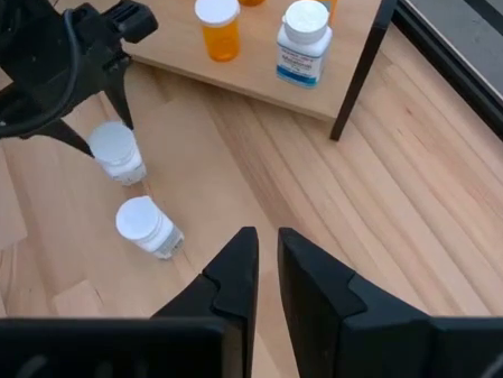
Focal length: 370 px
How broad is the white bottle near (304, 34)? Reply in plain English. Answer: The width across the white bottle near (304, 34) works out to 5.0 cm.
Can u tell how long the white bottle near (304, 34) is
Reply in plain English. Answer: Taking its longest dimension, the white bottle near (304, 34) measures about 8.6 cm.
How far is the white bottle near (304, 34) from where the picture was taken? Reply in plain English. Answer: The white bottle near (304, 34) is at a depth of 33.0 cm.
Tell me the distance from the camera to the white cap near (217, 8). Reply in plain English. Answer: From the viewpoint of this photo, the white cap near (217, 8) is 36.7 cm away.
